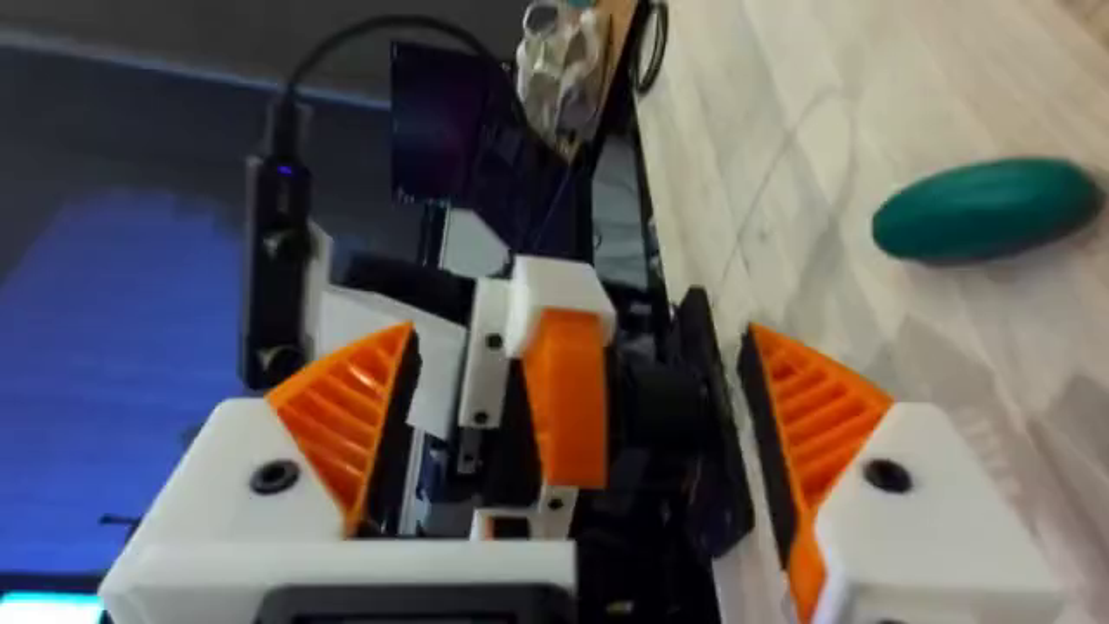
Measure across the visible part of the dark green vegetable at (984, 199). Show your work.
Actual size ≈ 3.5 cm
Endpoints: (979, 164), (994, 256)
Size in the image = √((994 - 979)² + (256 - 164)²) = 93 px
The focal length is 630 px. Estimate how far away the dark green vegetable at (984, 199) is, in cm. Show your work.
Distance from the camera = focal length × actual size / size in the image = 630 × 3.5 / 93 = 23.7 cm
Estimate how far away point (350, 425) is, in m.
0.162
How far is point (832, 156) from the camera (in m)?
0.364
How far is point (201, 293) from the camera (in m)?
2.478
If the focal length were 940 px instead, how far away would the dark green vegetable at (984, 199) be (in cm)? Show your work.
Distance from the camera = focal length × actual size / size in the image = 940 × 3.5 / 93 = 35.4 cm
